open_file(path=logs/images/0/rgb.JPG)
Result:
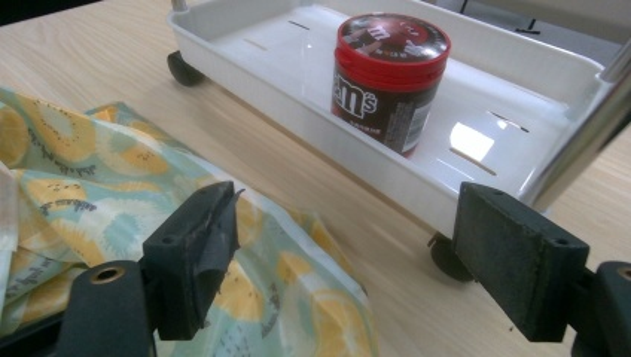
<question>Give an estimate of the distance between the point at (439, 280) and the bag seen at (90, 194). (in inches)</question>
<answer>8.1 inches</answer>
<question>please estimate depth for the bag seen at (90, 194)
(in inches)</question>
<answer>6.5 inches</answer>
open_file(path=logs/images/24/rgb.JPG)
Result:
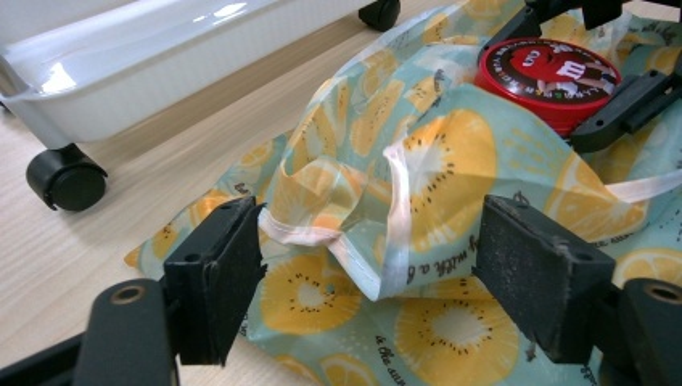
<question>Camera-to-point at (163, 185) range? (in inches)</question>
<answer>9.2 inches</answer>
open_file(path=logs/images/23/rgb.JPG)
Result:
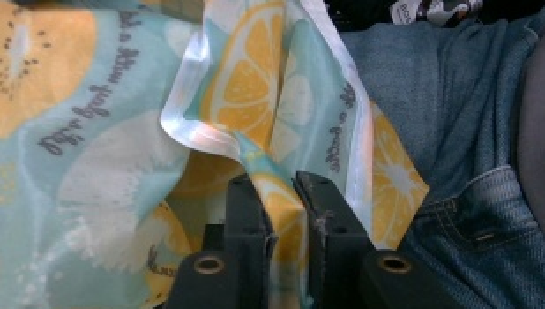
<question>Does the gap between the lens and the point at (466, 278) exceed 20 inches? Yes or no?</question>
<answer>no</answer>
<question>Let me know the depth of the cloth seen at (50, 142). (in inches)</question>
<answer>3.2 inches</answer>
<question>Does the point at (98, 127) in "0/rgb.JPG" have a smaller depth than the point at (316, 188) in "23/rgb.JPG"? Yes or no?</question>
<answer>no</answer>
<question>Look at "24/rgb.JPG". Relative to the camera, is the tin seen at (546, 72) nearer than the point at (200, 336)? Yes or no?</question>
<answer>no</answer>
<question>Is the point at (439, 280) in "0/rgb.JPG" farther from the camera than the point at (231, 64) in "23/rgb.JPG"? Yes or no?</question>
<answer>yes</answer>
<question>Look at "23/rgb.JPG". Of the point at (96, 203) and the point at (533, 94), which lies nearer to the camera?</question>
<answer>the point at (96, 203)</answer>
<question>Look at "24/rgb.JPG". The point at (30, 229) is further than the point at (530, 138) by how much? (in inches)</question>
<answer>4.3 inches</answer>
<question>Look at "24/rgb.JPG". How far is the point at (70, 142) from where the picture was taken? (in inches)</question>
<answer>7.8 inches</answer>
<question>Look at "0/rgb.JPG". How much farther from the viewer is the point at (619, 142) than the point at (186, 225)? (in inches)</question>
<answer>8.8 inches</answer>
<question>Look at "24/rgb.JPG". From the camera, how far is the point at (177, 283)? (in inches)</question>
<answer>2.7 inches</answer>
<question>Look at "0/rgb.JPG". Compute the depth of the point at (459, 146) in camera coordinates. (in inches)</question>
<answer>9.4 inches</answer>
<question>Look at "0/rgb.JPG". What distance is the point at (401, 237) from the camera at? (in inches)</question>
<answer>8.8 inches</answer>
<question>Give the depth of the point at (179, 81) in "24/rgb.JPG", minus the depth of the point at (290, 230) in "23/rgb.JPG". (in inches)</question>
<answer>5.4 inches</answer>
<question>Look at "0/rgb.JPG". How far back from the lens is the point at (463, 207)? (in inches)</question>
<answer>3.7 inches</answer>
